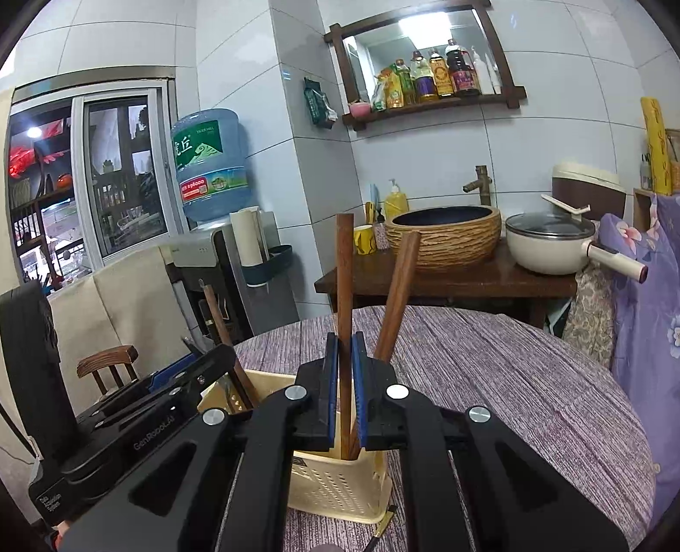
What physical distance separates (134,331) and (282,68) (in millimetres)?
1064

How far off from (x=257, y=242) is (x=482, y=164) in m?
0.865

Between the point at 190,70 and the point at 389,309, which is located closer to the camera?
the point at 389,309

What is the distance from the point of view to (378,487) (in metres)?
0.157

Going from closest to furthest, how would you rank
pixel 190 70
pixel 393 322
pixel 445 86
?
pixel 393 322, pixel 445 86, pixel 190 70

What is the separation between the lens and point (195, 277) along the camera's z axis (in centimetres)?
83.6

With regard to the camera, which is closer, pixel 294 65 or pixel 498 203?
pixel 294 65

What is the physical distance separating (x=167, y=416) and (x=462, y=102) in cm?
108.8

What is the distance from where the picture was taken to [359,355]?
0.104m

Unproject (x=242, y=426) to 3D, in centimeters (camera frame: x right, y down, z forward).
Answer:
(-3.1, 4.7, 7.0)

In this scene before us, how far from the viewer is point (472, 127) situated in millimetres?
818

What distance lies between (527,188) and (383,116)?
0.638 m

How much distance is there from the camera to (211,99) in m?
0.867

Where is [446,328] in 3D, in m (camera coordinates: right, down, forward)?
(0.200, 0.100, 0.469)

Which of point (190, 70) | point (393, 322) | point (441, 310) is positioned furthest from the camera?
point (190, 70)

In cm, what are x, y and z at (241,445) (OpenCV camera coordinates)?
(-3.0, 5.2, 6.6)

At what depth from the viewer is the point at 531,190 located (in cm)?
79.4

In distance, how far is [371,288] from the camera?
76.8 centimetres

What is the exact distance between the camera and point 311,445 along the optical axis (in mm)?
67

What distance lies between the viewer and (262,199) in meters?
0.928

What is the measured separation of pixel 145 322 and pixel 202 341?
0.893 ft

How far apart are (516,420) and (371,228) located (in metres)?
0.891

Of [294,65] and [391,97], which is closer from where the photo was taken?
[294,65]
